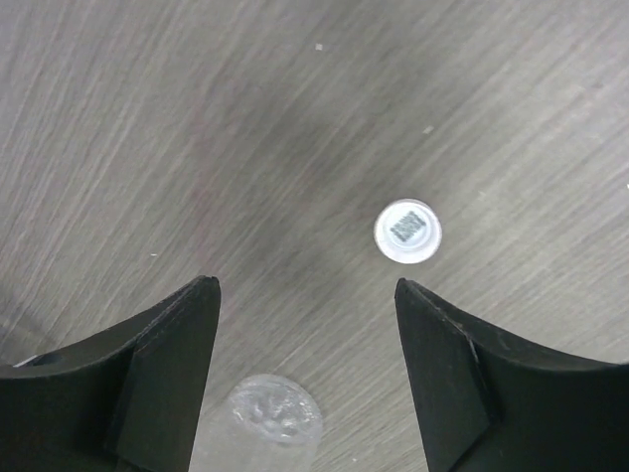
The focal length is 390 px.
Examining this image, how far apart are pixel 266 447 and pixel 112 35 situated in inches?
10.67

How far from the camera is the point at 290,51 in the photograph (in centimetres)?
18.5

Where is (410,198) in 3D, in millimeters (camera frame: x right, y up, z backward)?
(47, 19, -192)

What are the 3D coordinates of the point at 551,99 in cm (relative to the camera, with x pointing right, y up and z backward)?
(10.2, 5.8, -16.5)

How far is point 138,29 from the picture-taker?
0.655 ft

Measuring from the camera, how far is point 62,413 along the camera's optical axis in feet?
0.194

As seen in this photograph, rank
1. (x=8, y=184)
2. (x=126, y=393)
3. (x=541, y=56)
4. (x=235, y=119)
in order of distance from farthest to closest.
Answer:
1. (x=8, y=184)
2. (x=235, y=119)
3. (x=541, y=56)
4. (x=126, y=393)

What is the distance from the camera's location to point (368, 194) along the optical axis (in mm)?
197

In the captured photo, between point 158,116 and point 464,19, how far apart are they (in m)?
0.159

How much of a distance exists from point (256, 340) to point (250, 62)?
0.159 m

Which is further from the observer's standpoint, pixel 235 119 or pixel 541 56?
pixel 235 119

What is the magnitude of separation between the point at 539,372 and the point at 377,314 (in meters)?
0.162

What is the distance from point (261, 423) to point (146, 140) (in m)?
0.195

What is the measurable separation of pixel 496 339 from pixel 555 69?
13.3 centimetres

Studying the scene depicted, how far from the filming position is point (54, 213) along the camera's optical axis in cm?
25.1

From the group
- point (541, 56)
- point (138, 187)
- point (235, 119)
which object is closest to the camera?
point (541, 56)

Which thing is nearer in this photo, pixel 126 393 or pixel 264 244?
pixel 126 393

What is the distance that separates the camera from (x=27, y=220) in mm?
258

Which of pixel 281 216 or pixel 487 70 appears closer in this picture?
pixel 487 70

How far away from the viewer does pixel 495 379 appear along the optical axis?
0.232ft

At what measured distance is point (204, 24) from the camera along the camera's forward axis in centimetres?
19.1

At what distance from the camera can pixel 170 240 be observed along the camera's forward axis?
0.771ft

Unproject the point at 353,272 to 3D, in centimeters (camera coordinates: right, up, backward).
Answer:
(2.1, -2.0, -21.2)
